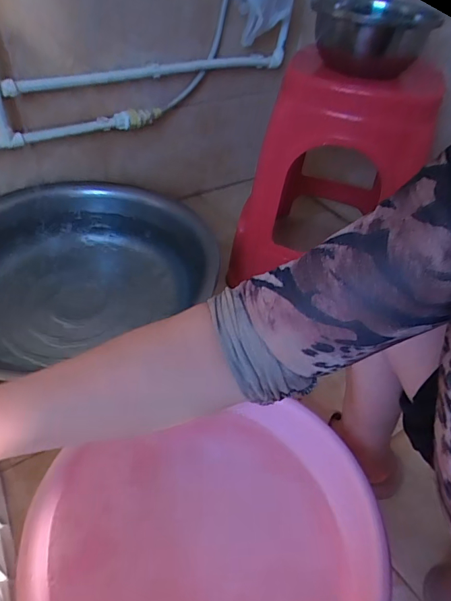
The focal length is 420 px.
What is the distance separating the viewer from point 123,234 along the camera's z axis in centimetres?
104.0

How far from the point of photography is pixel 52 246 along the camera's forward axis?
0.965 meters

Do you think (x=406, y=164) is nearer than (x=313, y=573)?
No

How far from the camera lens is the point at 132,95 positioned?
1.090 metres

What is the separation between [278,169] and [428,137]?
0.277 m

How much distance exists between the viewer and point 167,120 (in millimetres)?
1194

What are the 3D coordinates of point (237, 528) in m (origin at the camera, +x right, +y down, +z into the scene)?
(0.015, 0.286, 0.534)

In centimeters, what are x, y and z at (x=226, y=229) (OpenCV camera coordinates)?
(0.2, -20.2, 119.8)

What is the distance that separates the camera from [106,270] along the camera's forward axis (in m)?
0.931

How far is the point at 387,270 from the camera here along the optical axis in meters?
0.239

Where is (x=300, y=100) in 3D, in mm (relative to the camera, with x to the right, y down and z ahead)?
(135, -361, 763)

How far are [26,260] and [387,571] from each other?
33.58 inches

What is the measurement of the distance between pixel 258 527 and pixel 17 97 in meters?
0.914

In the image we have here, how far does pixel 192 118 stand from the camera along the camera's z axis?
126.5 cm

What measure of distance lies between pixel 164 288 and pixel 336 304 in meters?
0.731

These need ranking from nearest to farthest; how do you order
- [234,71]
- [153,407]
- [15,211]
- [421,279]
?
[421,279] → [153,407] → [15,211] → [234,71]

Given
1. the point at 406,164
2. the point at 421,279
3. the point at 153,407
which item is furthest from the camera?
the point at 406,164

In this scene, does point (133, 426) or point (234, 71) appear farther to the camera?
point (234, 71)

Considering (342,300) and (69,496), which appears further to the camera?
(69,496)

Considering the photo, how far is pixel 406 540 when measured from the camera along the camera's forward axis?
658 millimetres

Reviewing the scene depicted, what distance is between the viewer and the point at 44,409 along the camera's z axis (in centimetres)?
26.3

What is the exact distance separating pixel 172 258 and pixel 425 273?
2.622 ft

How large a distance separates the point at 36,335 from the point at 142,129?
2.067ft
